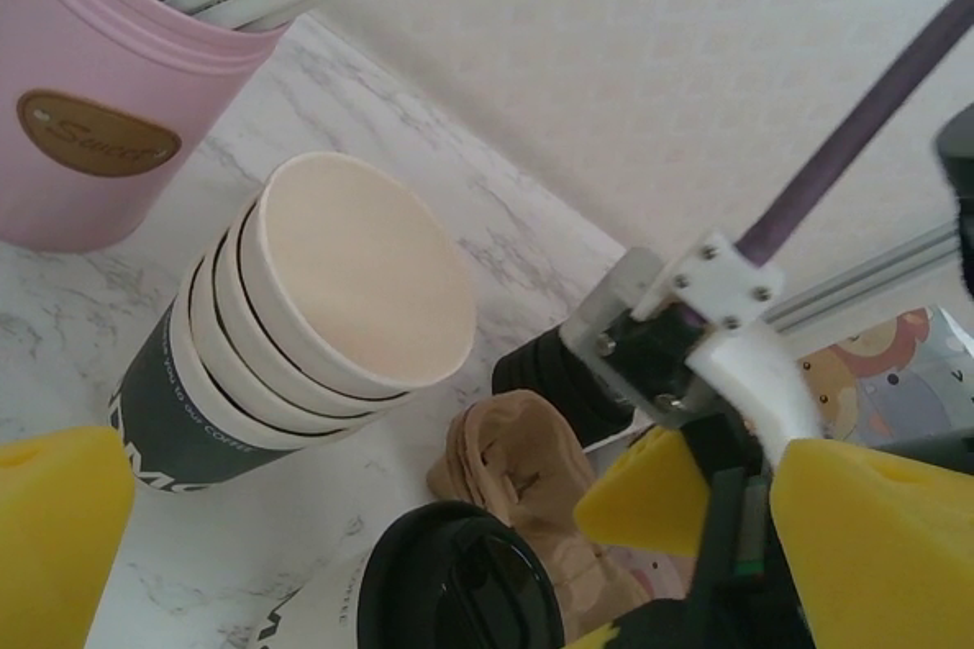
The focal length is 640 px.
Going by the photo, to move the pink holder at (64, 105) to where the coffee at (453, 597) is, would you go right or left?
right
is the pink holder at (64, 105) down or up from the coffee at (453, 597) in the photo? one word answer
up
